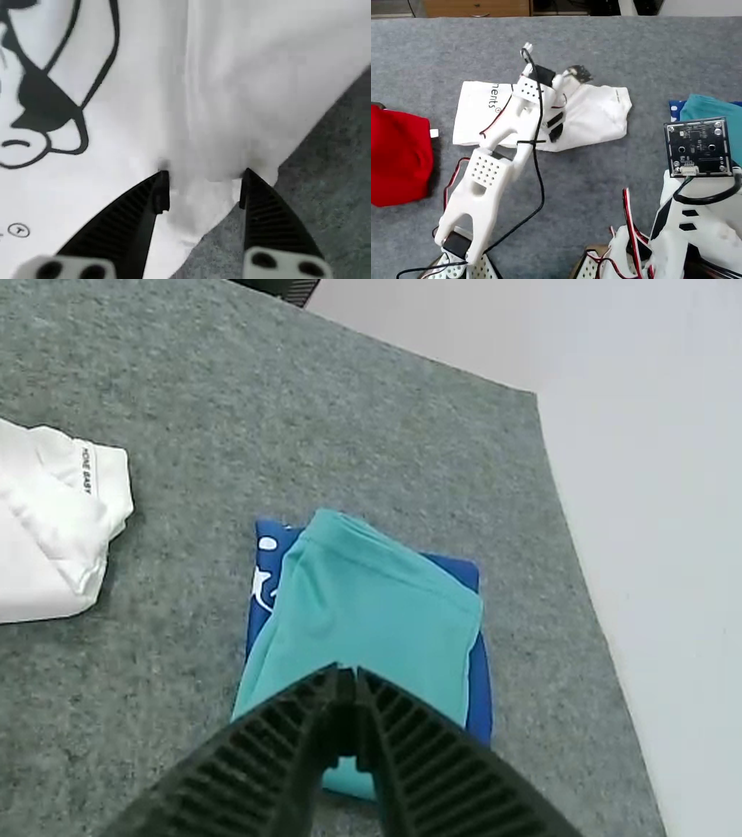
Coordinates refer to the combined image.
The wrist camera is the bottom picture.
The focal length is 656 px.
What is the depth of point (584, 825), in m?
0.50
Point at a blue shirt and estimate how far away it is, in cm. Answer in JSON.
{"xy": [476, 669], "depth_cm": 47.5}
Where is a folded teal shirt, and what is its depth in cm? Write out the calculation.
Pixel: (372, 620)
Edges: (272, 612), (473, 642)
Size in the image = √((473 − 272)² + (642 − 612)²) = 203 px
Actual size ≈ 13.9 cm
Depth = focal length × actual size / size in the image = 656 × 13.9 / 203 = 44.9 cm
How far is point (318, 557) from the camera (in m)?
0.41
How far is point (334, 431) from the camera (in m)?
0.54
